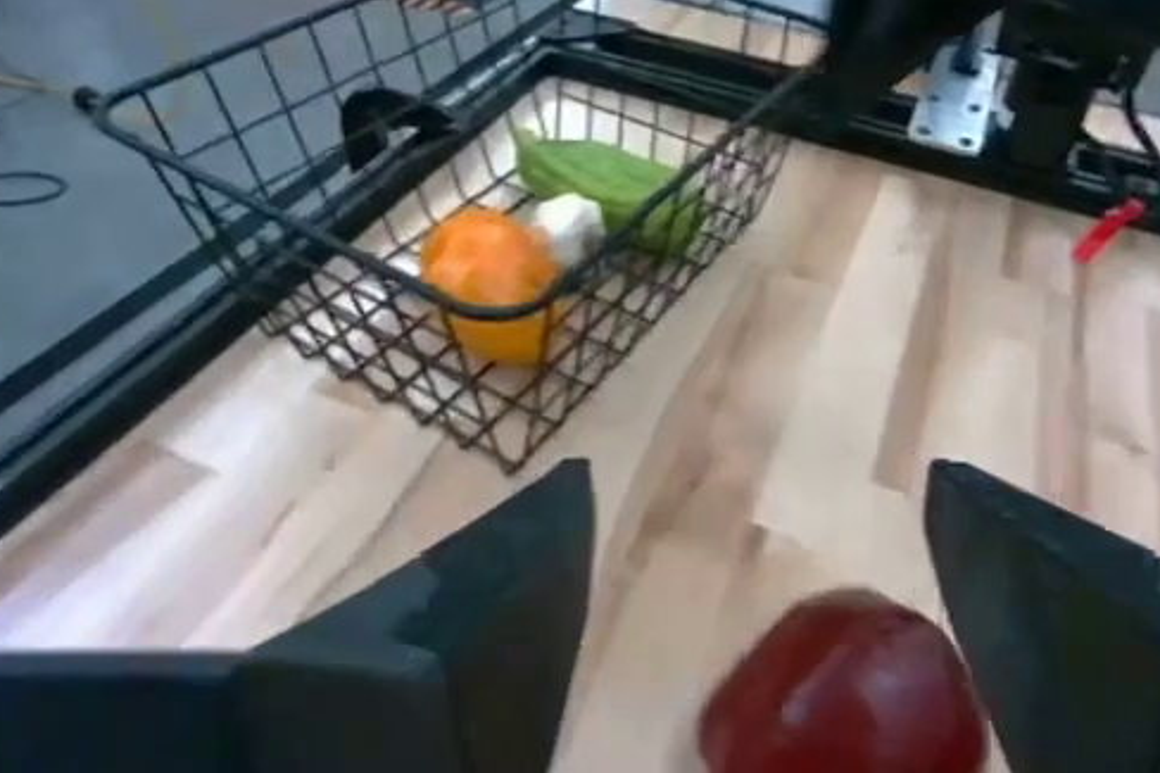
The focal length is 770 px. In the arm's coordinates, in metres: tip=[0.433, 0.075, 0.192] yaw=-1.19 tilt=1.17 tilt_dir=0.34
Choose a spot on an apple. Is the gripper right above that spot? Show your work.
Apple: pixel (847, 683)
Spot straight below the gripper: below the picture
Gap right in the picture ≈ 0.045 m
Gap up in the picture ≈ 0.028 m
Picture right, in the arm's axes = (cos(yaw), sin(yaw)) = (cos(-1.19), sin(-1.19)) = (0.372, -0.928)
Picture up, in the arm's axes = (-sin(yaw), cos(yaw)) = (0.928, 0.372)
Move = gap right * picture right + gap up * picture up = 0.045 * (0.372, -0.928) + 0.028 * (0.928, 0.372) = (0.043, -0.031) m
Target = tip + move = (0.433, 0.075) + (0.043, -0.031) = (0.476, 0.044) m
Distance to move = sqrt(0.043^2 + (-0.031)^2) = 0.053 m
Lined up (within 0.02 m)? 0.053 >= 0.02, so no
